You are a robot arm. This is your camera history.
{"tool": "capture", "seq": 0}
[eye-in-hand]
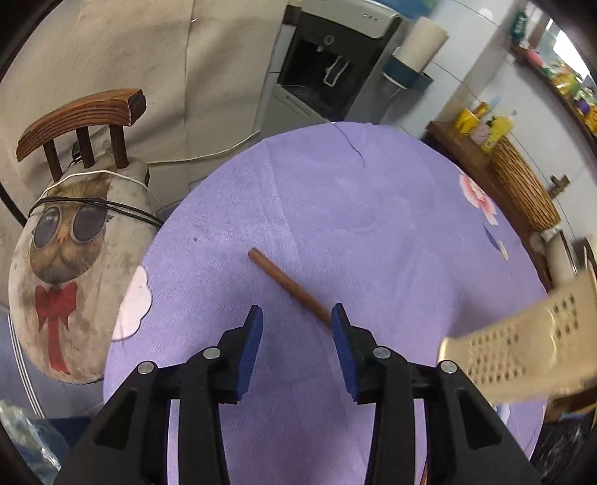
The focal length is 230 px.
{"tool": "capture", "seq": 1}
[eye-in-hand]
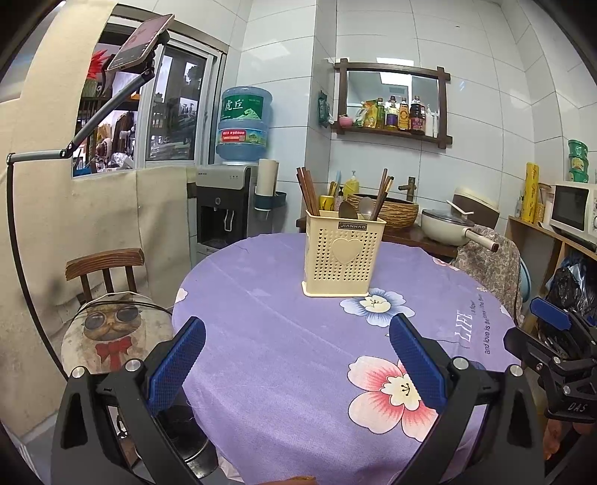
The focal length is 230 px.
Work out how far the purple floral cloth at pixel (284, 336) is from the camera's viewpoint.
~31.5 cm
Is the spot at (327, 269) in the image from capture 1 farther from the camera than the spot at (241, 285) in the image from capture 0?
yes
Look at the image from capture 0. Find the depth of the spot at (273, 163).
~20.1 cm
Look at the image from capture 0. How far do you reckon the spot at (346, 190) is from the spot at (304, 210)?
~5.5 cm
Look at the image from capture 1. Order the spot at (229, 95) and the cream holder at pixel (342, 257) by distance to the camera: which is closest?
the cream holder at pixel (342, 257)
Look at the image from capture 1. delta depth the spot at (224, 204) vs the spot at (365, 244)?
~61.2 cm
